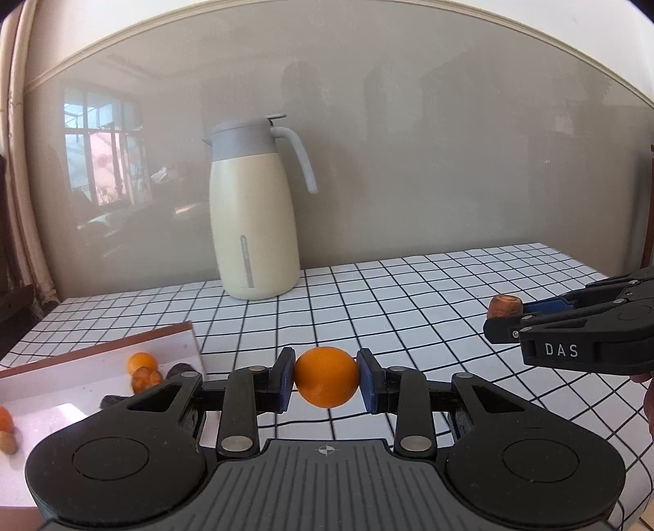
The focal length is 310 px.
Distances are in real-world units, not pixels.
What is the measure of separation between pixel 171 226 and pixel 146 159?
14.5 cm

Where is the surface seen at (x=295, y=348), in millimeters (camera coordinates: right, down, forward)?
(-36, 75, 345)

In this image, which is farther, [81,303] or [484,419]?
[81,303]

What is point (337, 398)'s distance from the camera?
0.427 ft

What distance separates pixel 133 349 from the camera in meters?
0.293

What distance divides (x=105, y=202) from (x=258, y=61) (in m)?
0.412

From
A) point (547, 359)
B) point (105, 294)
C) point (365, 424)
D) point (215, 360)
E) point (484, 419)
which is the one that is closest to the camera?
point (484, 419)

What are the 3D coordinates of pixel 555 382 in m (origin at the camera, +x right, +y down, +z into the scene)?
(0.230, 0.100, 0.233)

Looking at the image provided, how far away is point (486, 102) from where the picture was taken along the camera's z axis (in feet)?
1.660

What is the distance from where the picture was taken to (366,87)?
1.581 ft

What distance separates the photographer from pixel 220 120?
47.7cm

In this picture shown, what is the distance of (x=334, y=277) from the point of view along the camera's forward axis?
521 mm

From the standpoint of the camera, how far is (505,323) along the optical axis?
18.5cm

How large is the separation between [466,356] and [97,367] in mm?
419

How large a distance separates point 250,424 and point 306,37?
60.9cm

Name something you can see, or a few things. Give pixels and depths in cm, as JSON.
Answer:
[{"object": "brown box", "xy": [102, 347], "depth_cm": 27.5}, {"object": "cream thermos jug", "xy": [254, 213], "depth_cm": 41.3}]

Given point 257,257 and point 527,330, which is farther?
point 257,257

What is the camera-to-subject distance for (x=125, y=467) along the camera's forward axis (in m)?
0.044
